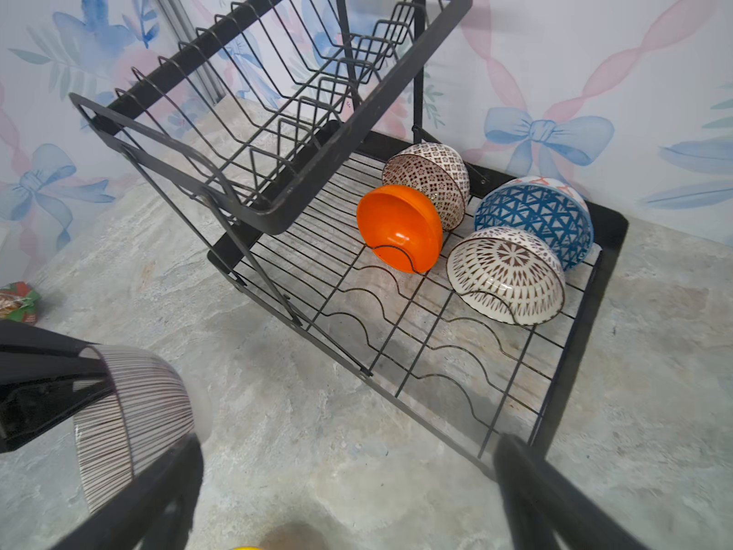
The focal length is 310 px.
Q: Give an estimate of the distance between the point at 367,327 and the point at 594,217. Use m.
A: That's roughly 0.281 m.
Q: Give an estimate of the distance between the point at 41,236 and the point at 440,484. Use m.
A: That's roughly 0.771 m.
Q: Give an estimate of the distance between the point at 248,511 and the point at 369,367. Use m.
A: That's roughly 0.185 m.
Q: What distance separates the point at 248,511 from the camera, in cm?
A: Depth: 31.1 cm.
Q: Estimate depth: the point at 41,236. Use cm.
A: 54.5 cm from the camera.
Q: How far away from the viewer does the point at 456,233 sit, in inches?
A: It's about 16.8 in away.
